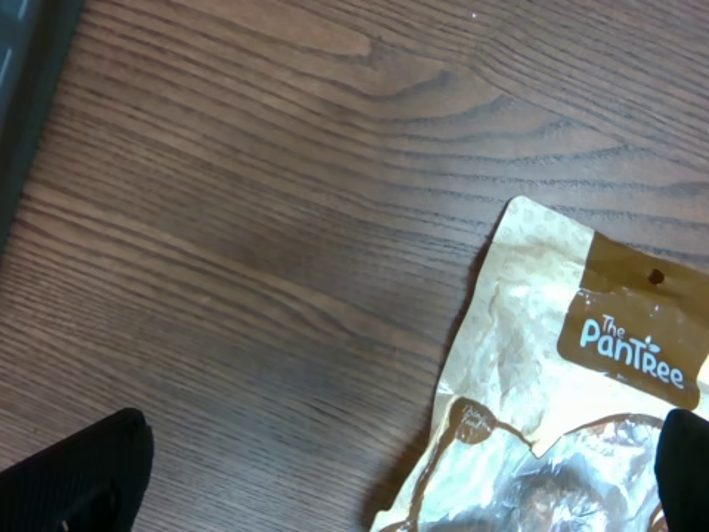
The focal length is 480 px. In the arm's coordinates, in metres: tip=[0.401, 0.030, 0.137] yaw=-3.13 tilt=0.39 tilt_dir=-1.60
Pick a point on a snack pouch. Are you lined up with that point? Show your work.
Snack pouch: at (607, 339)
Spot straight below the gripper: (390, 317)
Gap right in the picture ~ 0.098 m
Gap up in the picture ~ -0.005 m
Picture right, in the arm's axes = (cos(yaw), sin(yaw)) = (cos(-3.13), sin(-3.13)) = (-1.000, -0.012)
Picture up, in the arm's axes = (-sin(yaw), cos(yaw)) = (0.012, -1.000)
Move = gap right * picture right + gap up * picture up = 0.098 * (-1.000, -0.012) + (-0.005) * (0.012, -1.000) = (-0.098, 0.004) m
New position = tip + move = (0.401, 0.030) + (-0.098, 0.004) = (0.303, 0.034) m
Length of the move = sqrt((-0.098)**2 + 0.004**2) = 0.098 m
Lined up (within 0.02 m)? 0.098 >= 0.02, so no
